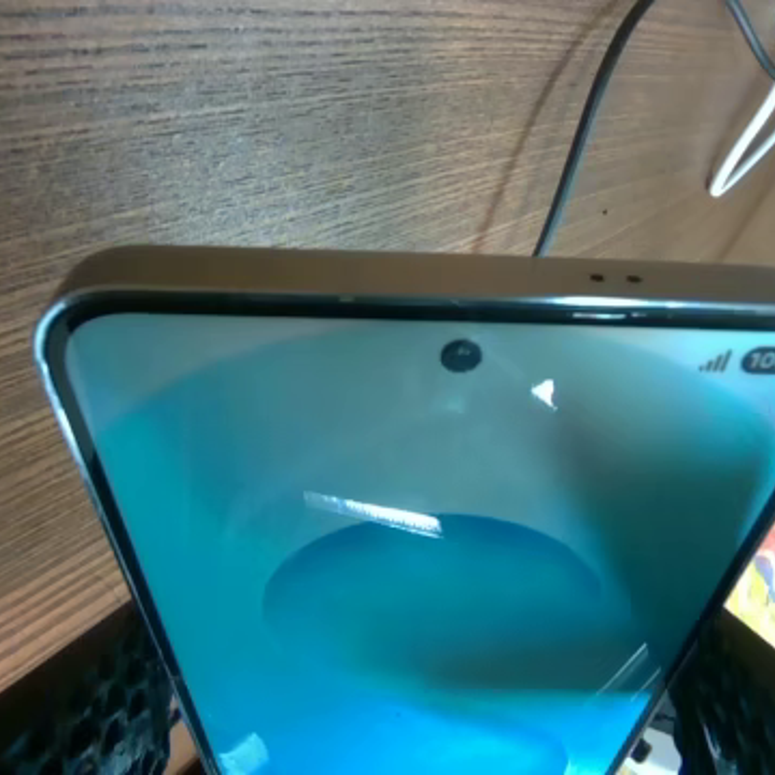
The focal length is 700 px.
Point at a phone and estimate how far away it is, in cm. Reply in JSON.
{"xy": [440, 461], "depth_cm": 6.7}
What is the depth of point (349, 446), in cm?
6.5
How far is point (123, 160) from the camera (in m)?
0.098
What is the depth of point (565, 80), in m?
0.194
